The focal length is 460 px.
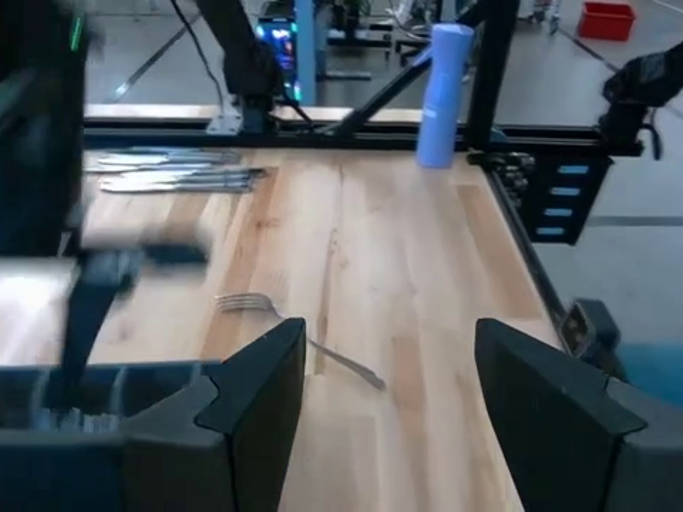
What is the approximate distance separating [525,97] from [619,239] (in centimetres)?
144.8

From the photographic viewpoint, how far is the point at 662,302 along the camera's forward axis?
1.60m

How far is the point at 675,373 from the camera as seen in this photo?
1.762 ft

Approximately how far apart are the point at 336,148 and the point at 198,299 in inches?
15.13

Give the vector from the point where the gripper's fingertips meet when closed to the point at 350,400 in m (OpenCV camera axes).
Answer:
(-0.004, 0.104, 0.286)

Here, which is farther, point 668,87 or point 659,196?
point 659,196

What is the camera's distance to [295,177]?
0.69m

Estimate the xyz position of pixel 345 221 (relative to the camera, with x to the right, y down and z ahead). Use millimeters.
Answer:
(5, -45, 605)

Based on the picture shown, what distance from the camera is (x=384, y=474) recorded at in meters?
0.34

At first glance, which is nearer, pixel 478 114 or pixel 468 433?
pixel 468 433

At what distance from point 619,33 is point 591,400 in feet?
15.34

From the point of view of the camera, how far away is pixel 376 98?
2.352 ft

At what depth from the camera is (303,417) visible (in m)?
0.38

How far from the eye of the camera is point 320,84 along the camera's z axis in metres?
3.05

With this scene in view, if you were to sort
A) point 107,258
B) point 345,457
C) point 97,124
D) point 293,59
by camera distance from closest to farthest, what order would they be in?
1. point 107,258
2. point 345,457
3. point 97,124
4. point 293,59

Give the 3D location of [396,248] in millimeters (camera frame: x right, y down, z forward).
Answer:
(67, -9, 562)

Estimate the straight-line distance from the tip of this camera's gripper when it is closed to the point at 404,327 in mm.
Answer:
360

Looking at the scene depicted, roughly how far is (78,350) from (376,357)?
0.27 meters

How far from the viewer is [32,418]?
1.132ft

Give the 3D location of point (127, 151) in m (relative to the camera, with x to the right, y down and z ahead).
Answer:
(-0.348, -0.170, 0.754)

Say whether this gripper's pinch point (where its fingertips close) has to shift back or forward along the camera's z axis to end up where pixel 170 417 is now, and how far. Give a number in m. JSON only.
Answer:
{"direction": "back", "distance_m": 0.047}

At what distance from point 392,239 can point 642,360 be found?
1.121 ft

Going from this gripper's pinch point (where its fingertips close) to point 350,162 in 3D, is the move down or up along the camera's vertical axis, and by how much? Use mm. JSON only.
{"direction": "up", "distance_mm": 167}

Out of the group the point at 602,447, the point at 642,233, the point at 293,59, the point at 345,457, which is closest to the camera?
the point at 602,447

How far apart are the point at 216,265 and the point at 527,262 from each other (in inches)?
14.32

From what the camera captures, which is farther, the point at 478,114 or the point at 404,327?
the point at 478,114

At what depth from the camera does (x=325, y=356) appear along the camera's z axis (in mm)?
433
